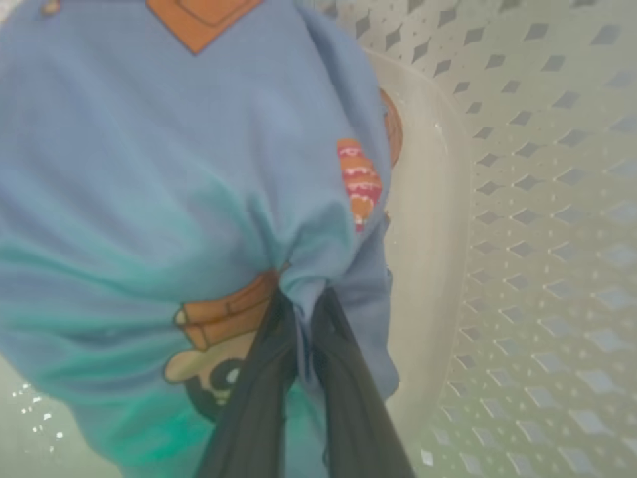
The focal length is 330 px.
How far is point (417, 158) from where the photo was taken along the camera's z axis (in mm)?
156

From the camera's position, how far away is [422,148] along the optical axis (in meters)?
0.15

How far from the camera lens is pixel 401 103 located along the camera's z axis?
148 mm

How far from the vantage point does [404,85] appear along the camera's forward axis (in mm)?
143

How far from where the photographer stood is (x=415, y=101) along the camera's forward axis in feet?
0.48

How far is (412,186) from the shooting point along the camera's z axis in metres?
0.16

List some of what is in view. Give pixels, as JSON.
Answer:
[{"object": "basket", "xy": [553, 200]}, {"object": "clothes", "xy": [121, 200]}]
